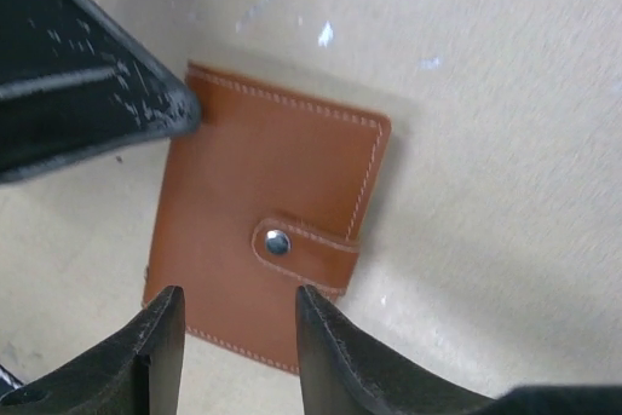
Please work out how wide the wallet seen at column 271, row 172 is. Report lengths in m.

Maybe 0.08 metres.

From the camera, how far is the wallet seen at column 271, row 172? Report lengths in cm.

Somewhere near 19 centimetres.

